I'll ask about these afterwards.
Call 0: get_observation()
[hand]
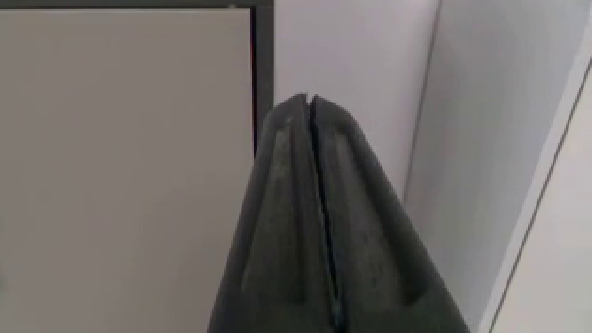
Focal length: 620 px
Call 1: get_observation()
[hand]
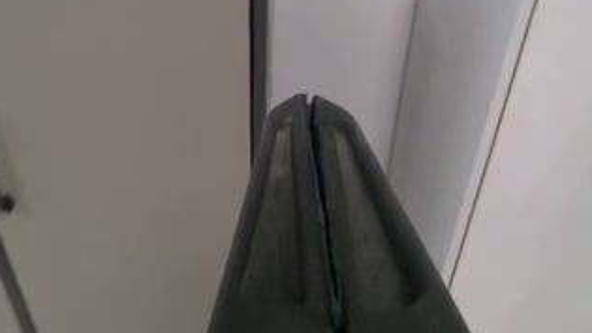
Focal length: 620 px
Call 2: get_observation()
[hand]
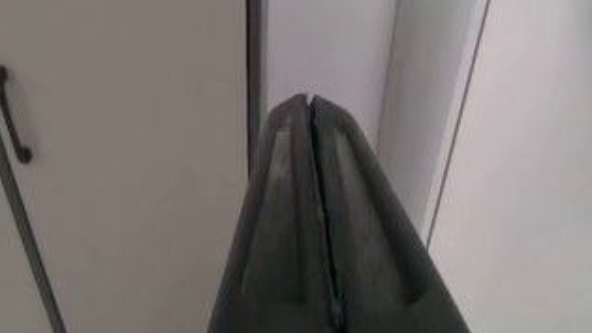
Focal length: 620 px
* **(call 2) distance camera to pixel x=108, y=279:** 76.8 centimetres
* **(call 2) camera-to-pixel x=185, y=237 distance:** 71.4 centimetres
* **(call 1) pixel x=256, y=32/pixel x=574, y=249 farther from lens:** pixel x=574, y=249
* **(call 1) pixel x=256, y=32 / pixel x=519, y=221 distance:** 31.0 centimetres
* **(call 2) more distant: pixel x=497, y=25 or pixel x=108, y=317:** pixel x=108, y=317
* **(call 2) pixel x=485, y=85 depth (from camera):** 58.1 centimetres
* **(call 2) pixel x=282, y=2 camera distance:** 85.1 centimetres
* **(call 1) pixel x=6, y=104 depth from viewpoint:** 50.3 centimetres
